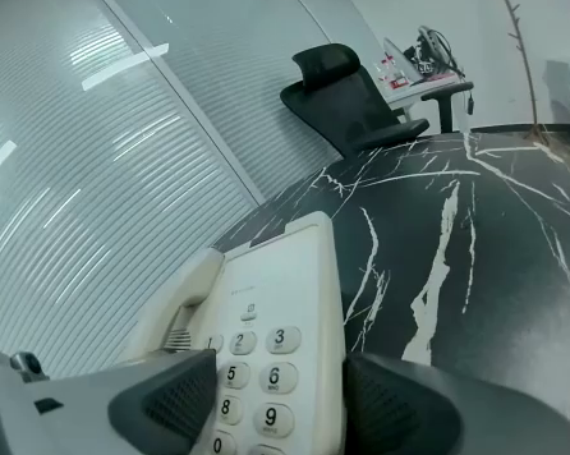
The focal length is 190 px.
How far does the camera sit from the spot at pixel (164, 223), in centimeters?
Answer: about 52.5 cm
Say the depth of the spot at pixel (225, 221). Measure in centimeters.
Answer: about 64.4 cm
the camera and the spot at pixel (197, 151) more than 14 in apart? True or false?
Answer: true
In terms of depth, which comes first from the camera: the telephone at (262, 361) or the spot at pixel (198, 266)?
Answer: the telephone at (262, 361)
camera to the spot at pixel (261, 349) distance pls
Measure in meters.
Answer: about 0.087 m
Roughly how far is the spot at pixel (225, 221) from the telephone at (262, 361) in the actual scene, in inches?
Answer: about 23.6 in
